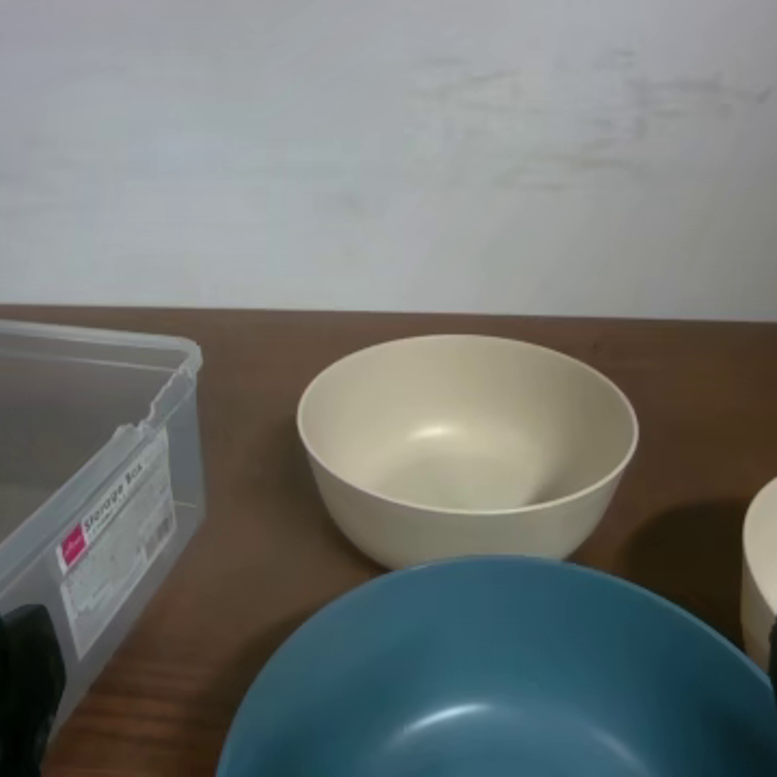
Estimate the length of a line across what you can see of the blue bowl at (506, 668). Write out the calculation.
Physical size ≈ 15.2 cm
Edge pixels: (266, 666), (754, 666)
Apparent size = 754 − 266 = 488 px
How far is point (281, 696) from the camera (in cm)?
22.0
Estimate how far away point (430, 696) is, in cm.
25.9
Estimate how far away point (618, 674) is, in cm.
25.0
